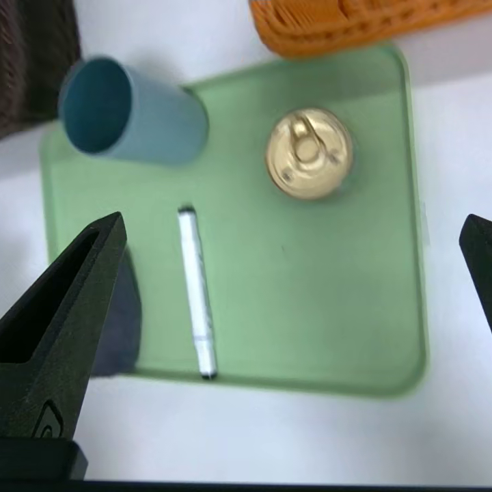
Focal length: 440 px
(1) If this photo were cut into a left photo and a right photo, which one, left or right, would the blue-gray cup mostly be missing from?
Solution: Right.
(2) A card covers exactly one half of the image, right or left. Which half must it be if the blue-gray cup is showing?
Solution: Right.
